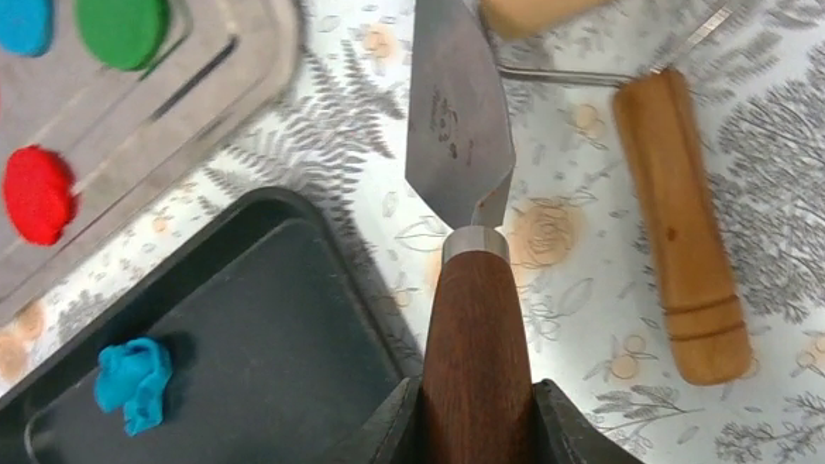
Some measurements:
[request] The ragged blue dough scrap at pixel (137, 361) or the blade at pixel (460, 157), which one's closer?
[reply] The blade.
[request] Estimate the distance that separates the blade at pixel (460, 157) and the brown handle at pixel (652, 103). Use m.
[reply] 0.07 m.
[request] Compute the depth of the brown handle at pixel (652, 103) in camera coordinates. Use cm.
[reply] 22 cm.
